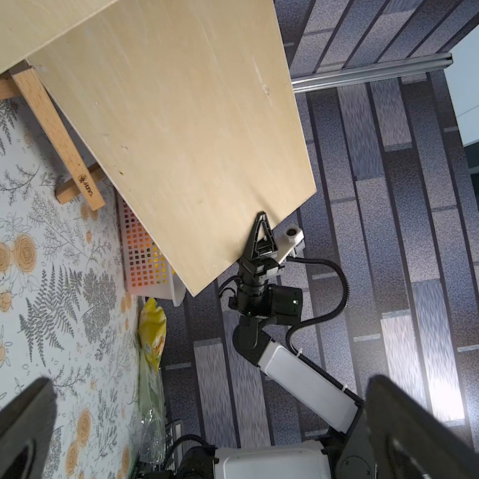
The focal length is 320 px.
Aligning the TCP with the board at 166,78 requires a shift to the left.
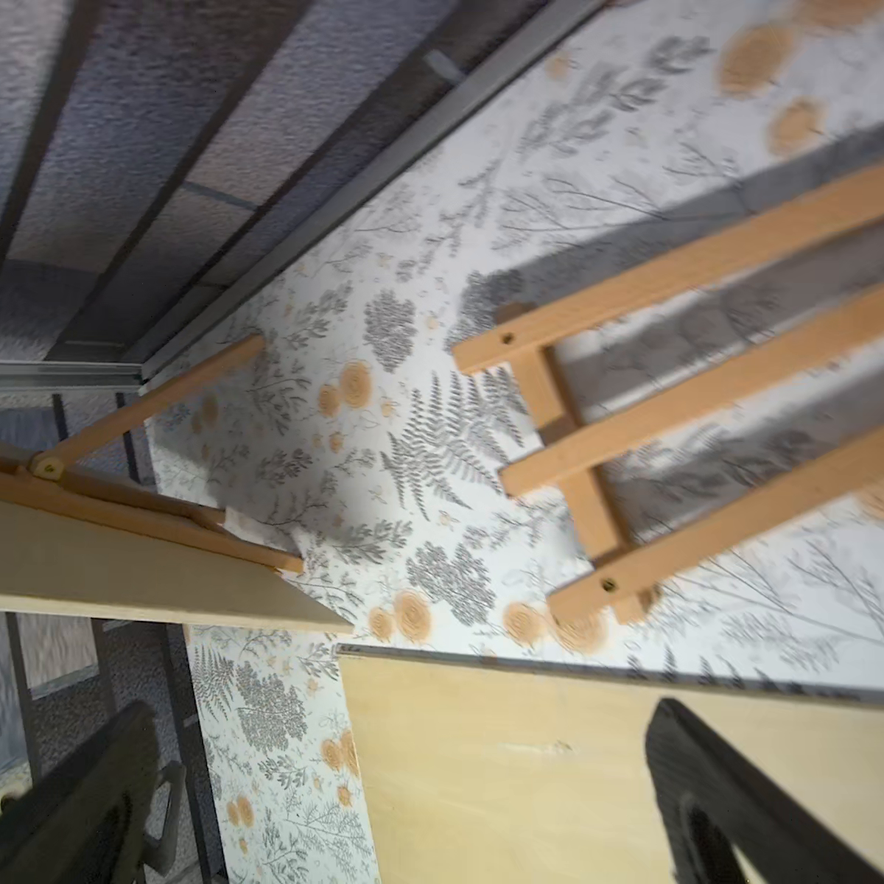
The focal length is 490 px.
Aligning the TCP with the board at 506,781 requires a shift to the right.
